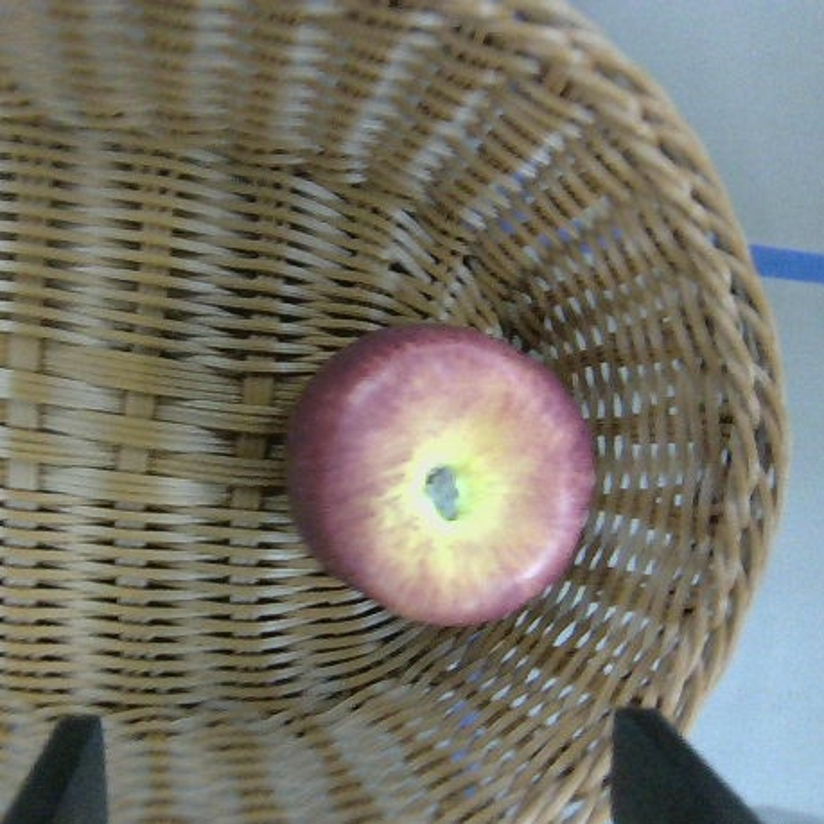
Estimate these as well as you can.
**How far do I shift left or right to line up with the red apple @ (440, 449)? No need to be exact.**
right: 2 cm

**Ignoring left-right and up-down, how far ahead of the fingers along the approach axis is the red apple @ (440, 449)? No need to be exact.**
~4 cm

